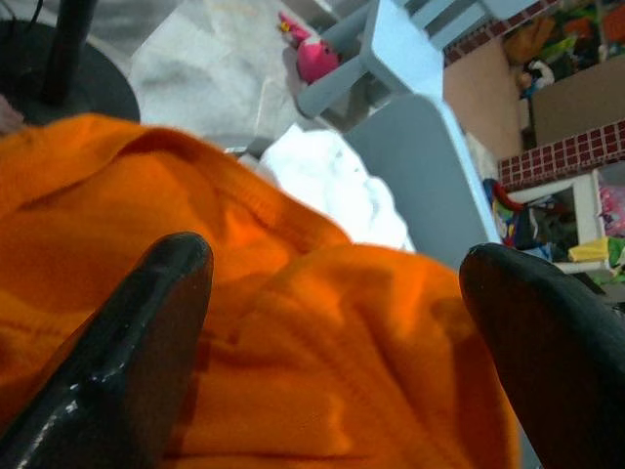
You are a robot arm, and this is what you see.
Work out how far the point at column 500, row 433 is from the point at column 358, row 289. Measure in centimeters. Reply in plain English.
Approximately 4.8 centimetres.
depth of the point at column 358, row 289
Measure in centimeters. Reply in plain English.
Maybe 11.3 centimetres.
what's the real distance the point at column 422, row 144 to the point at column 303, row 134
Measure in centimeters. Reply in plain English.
About 14.5 centimetres, straight-line.
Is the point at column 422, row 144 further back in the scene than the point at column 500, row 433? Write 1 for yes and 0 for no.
1
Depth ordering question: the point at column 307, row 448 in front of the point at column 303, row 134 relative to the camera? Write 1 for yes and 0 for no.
1
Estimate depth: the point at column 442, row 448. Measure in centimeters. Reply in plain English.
I'd estimate 9.5 centimetres.
